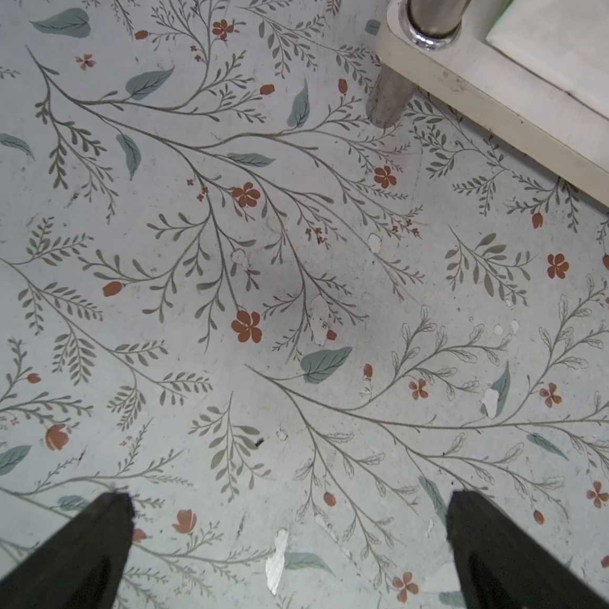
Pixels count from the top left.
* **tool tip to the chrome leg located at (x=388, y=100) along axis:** 17.6 cm
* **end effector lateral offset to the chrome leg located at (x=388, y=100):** 5.3 cm to the right
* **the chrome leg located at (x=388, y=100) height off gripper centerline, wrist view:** 9.8 cm up
